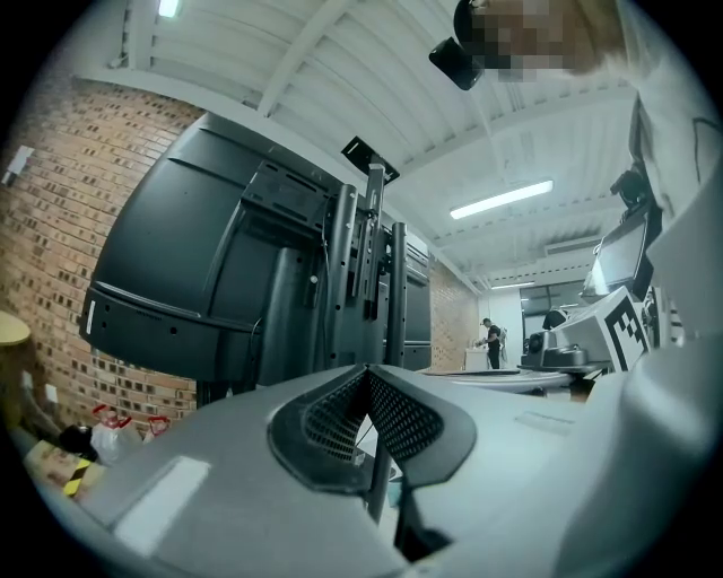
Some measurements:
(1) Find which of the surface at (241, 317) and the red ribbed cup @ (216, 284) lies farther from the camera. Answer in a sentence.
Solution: I can't find the red ribbed cup in this picture.
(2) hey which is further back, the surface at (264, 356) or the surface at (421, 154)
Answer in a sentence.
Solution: It's the surface at (421, 154).
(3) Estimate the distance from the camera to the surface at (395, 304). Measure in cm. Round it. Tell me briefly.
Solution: Maybe 45 cm.
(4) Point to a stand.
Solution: (364, 248)
